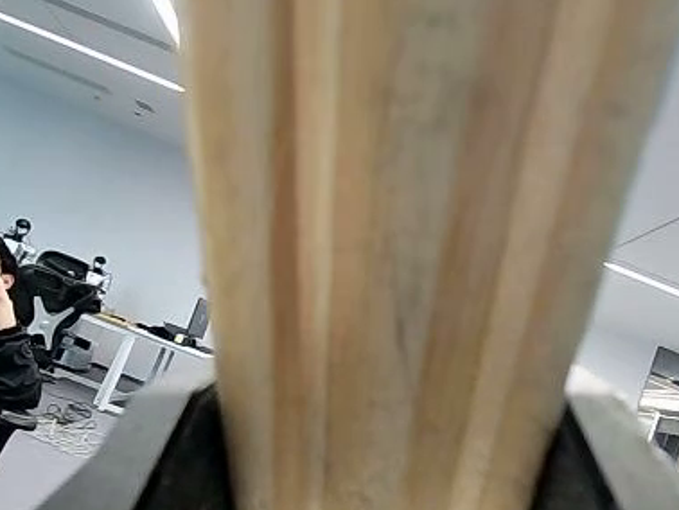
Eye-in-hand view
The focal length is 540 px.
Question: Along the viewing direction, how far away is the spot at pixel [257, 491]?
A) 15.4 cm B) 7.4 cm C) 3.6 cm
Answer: B)

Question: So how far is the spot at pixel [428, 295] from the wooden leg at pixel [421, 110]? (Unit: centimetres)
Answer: 2.0 cm.

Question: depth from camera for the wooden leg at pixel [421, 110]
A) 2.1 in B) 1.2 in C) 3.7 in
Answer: A)

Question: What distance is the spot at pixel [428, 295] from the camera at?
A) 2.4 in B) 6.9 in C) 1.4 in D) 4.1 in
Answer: A)

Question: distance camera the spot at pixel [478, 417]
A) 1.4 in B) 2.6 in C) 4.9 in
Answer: B)

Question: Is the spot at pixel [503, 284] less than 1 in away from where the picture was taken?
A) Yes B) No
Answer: B)

